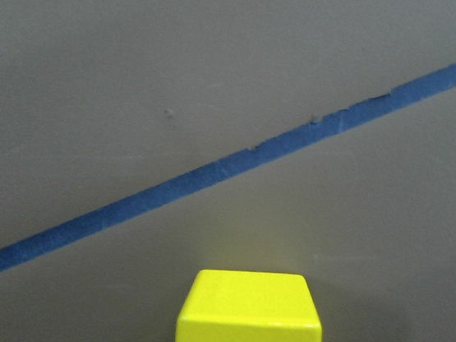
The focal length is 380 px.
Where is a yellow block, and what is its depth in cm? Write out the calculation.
Position in the image: (234, 309)
Edge pixels: (181, 309), (315, 309)
Size in the image = 315 - 181 = 134 px
Actual size ≈ 4.7 cm
Depth = focal length · actual size / size in the image = 380 · 4.7 / 134 = 13.3 cm
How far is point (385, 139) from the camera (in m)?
0.175
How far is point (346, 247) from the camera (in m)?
0.177
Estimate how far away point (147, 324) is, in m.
0.176
